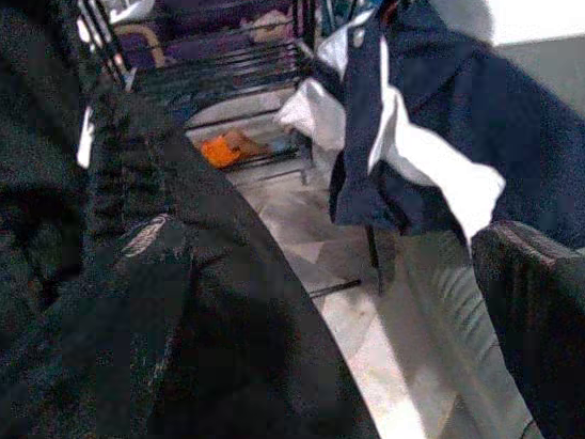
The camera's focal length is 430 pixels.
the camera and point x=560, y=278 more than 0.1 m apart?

No

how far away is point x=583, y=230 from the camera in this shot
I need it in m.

0.37 m

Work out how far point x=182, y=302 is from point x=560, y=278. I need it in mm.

73 mm

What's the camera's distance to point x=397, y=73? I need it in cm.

40 cm

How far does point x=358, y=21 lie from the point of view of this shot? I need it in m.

0.45 m

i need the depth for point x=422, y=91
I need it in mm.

409 mm

